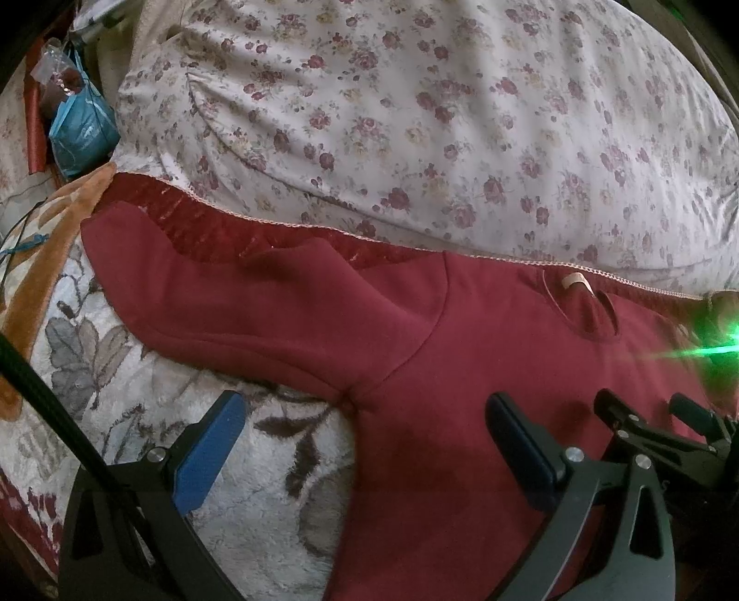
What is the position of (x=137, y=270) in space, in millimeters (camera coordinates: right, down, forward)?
(-246, -43, 231)

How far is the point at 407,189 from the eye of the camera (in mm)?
295

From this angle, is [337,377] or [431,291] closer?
[337,377]

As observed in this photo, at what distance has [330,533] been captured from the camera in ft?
0.33

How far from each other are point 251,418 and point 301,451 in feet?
0.12

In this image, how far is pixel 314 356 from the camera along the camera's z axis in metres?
0.16

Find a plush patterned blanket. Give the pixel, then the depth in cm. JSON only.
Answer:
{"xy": [153, 416], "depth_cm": 14.5}

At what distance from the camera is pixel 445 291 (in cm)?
21.9

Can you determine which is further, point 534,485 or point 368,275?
point 368,275

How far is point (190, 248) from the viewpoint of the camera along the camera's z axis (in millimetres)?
289

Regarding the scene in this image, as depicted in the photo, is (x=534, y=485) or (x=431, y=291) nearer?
(x=534, y=485)

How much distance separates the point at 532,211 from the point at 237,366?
1.082 feet

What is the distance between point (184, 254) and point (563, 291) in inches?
16.51

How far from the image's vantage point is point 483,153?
0.26 m

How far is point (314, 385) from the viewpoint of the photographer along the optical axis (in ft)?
0.50

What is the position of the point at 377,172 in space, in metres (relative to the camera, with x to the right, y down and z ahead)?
(0.013, -0.154, 0.294)

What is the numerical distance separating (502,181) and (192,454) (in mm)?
345

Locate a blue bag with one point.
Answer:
[81, 134]

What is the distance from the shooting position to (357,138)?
28.5cm
